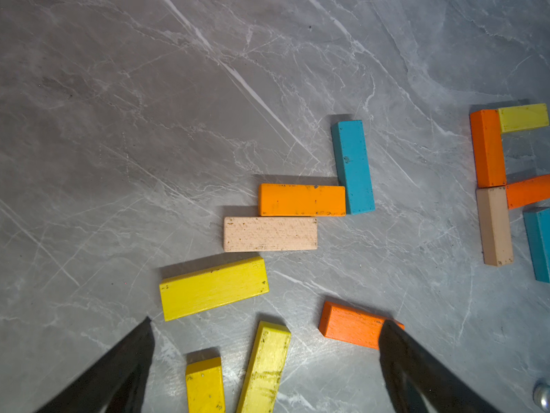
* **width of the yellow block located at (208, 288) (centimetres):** 3
